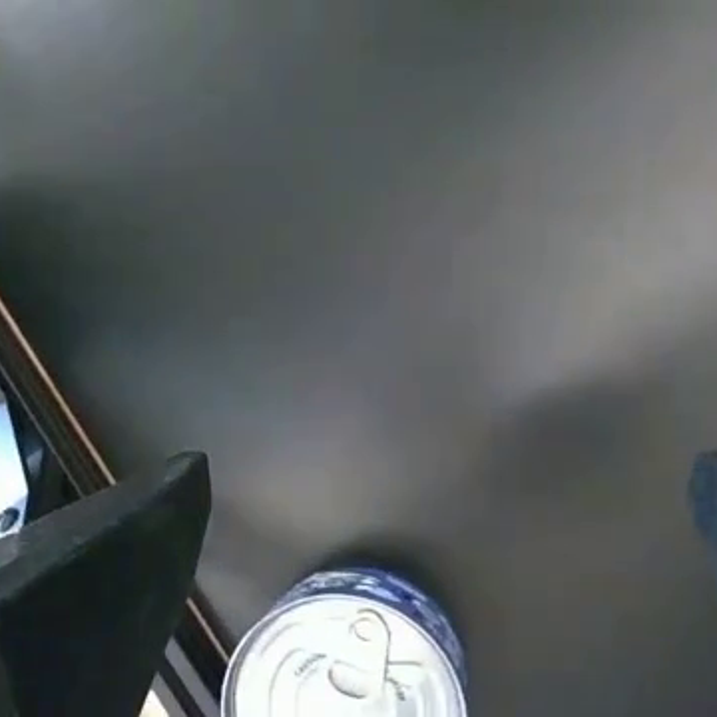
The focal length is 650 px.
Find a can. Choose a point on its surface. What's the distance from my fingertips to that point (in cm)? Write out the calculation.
Where the fingertips would meet: pixel (453, 477), depth ≈ 11.0 cm
Can: pixel (351, 654), depth ≈ 23.1 cm
Forward = object depth − fingertip depth = 23.1 − 11.0 = 12.1 cm
Right of the fingertips ≈ -2.5 cm
Down from the fingertips ≈ 8.5 cm
Straight-line distance = √(forward² + right² + down²) = √(12.1² + (-2.5)² + 8.5²) = 15.0 cm
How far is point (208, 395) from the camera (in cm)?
26.8
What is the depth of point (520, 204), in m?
0.246
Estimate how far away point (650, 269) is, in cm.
24.1
